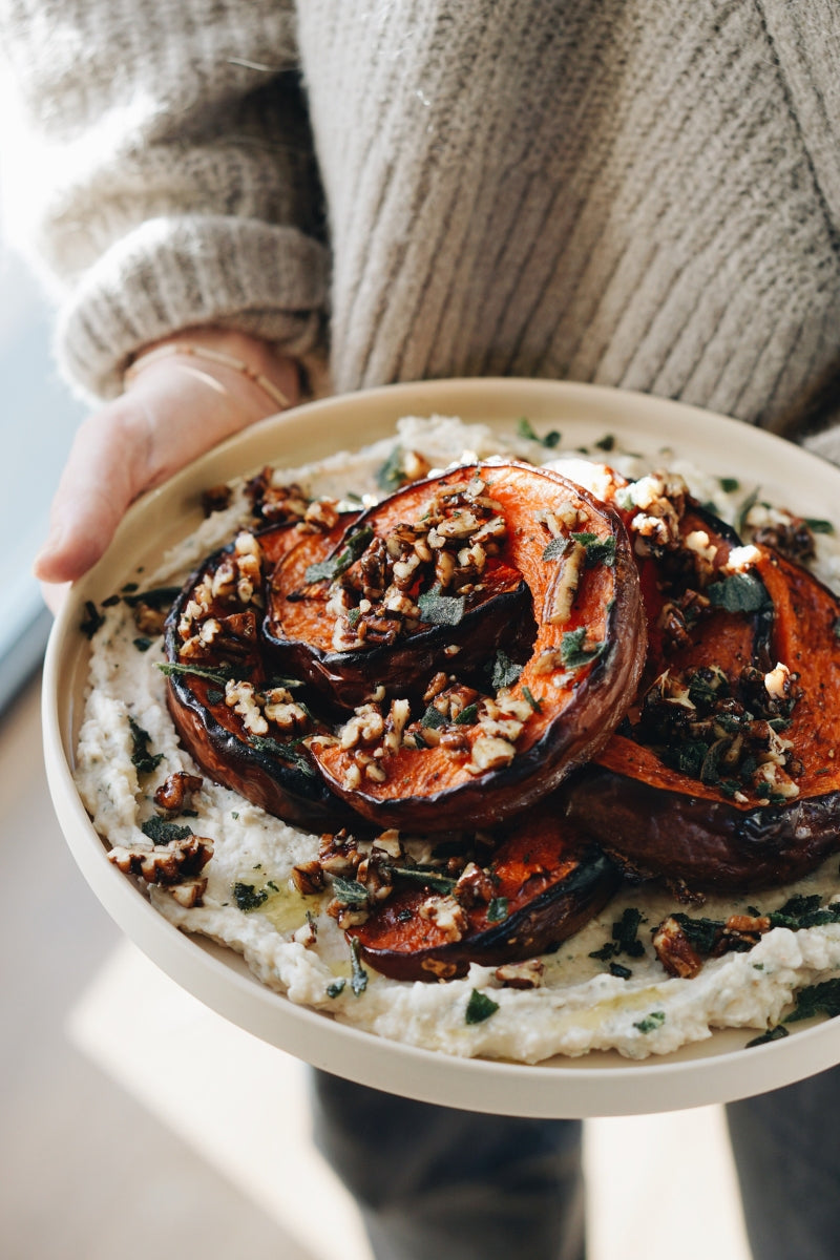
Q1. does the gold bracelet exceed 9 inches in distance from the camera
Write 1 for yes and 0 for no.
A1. 1

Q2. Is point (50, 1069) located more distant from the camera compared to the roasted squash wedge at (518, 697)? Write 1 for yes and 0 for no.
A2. 1

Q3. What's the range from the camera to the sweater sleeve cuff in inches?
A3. 21 inches

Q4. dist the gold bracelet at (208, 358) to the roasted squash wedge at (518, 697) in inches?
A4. 9 inches

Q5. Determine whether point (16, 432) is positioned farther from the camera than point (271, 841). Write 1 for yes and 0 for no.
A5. 1

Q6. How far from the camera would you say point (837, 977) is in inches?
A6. 14 inches

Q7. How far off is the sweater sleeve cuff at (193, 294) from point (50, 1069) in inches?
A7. 11 inches

